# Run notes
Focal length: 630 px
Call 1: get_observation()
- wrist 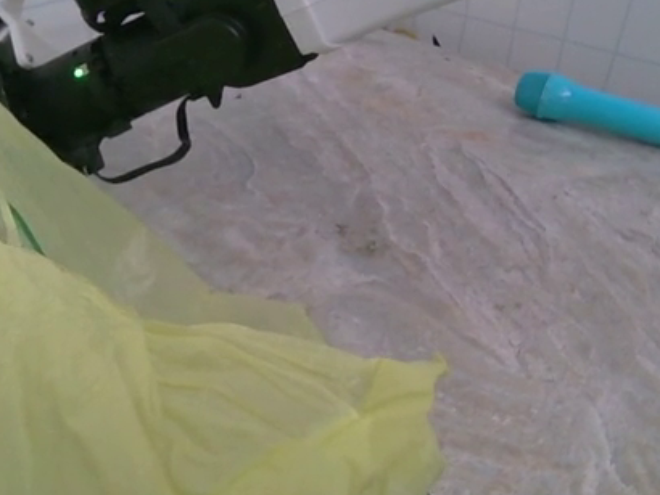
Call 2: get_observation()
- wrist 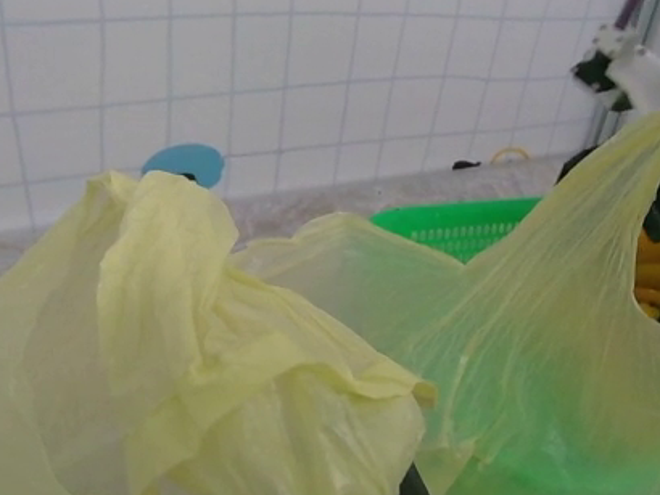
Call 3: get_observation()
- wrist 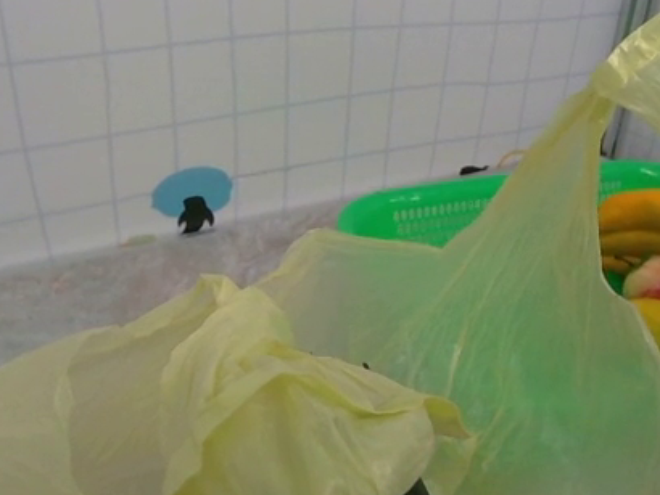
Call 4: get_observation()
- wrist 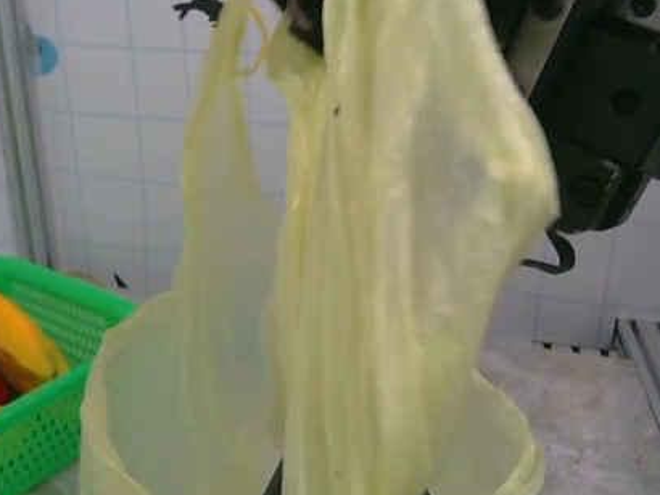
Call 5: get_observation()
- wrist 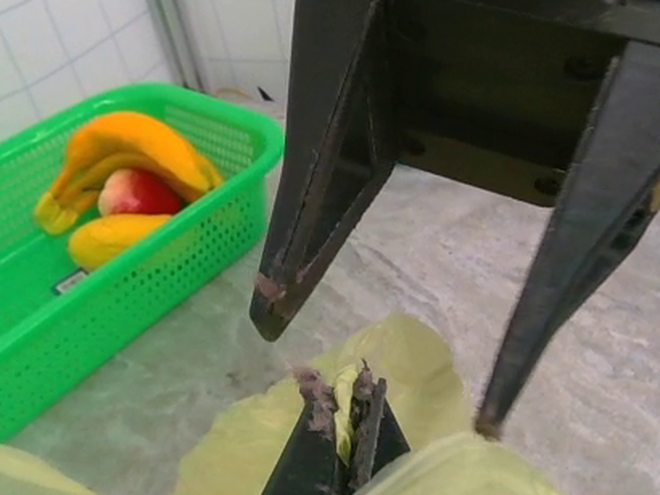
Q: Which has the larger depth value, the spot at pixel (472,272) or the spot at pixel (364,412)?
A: The spot at pixel (472,272).
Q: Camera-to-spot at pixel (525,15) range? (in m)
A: 0.130m.
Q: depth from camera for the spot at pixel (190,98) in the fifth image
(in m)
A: 0.608m.
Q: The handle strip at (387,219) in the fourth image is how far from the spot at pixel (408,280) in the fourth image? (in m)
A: 0.008m.
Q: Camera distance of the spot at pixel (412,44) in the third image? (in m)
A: 0.731m.
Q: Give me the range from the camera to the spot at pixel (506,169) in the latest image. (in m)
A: 0.171m.
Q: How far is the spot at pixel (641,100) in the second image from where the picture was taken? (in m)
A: 0.374m.
